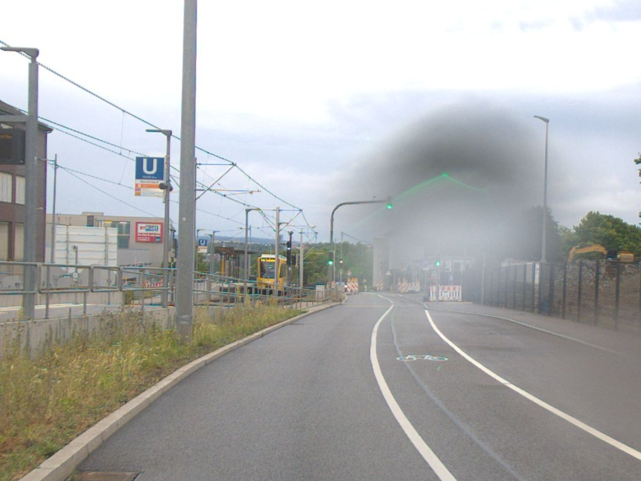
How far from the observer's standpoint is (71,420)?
939 cm

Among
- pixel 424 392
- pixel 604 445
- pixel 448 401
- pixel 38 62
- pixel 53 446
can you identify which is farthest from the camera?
pixel 38 62

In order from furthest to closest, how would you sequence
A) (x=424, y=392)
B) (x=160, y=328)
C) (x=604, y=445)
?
(x=160, y=328), (x=424, y=392), (x=604, y=445)

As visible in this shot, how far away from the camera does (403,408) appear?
11.0m

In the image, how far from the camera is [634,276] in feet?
86.2

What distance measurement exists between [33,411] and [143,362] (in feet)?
17.8

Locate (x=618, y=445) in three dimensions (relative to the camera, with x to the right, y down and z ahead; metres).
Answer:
(2.77, 1.82, 8.55)

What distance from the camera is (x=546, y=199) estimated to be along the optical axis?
40.8 m

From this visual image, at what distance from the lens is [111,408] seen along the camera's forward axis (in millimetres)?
10314

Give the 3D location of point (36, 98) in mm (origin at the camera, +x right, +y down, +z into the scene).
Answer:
(-4707, -2230, 15851)

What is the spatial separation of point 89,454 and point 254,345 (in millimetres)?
13428

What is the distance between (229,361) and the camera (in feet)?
57.1

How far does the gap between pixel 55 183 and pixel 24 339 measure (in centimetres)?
4689

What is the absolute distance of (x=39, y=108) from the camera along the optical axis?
1587 centimetres

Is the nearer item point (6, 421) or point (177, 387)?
point (6, 421)

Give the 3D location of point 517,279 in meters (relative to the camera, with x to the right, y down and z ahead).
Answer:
(9.74, 1.83, 46.03)

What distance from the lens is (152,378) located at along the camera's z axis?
13.3 m

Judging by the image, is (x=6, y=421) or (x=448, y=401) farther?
(x=448, y=401)

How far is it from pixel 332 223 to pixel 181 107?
45.9 metres

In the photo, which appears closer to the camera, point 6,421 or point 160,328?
point 6,421

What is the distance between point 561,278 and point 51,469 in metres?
31.2

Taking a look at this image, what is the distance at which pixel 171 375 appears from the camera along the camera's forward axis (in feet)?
45.4

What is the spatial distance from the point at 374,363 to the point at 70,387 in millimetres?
6834
